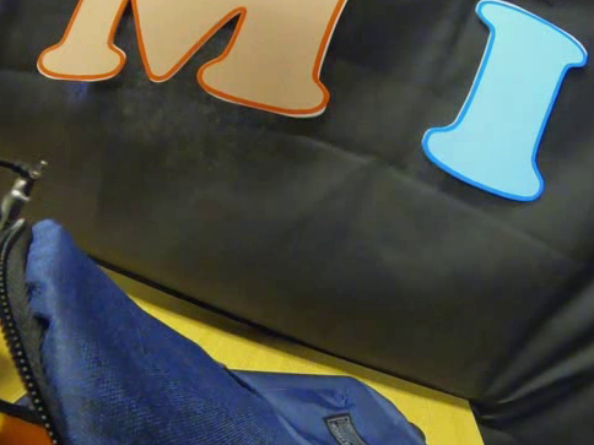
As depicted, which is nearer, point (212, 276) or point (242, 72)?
point (242, 72)

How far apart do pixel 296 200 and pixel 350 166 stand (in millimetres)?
80

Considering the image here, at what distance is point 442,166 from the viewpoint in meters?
0.45

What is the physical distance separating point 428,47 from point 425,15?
0.173ft

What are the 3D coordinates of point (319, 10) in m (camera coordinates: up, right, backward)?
(0.287, 0.025, -0.397)

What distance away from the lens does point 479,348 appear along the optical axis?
0.51m

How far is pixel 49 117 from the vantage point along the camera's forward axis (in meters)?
0.45

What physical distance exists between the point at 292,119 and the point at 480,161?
232mm

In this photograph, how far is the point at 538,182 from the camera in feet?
1.45

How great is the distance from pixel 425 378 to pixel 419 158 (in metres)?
0.37

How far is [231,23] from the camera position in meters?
0.40

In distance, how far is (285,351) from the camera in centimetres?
53.7

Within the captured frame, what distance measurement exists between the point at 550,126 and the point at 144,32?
51.6 centimetres

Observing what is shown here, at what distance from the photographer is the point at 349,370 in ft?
1.76

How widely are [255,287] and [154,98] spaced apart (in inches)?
12.29

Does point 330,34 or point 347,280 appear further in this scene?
point 347,280

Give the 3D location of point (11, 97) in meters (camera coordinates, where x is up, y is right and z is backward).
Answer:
(0.236, -0.405, -0.434)

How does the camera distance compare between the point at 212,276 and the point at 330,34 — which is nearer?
the point at 330,34

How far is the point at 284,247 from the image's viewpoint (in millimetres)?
495

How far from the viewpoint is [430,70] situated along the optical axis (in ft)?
1.39

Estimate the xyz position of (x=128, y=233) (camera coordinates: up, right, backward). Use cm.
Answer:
(-0.9, -23.2, -50.9)
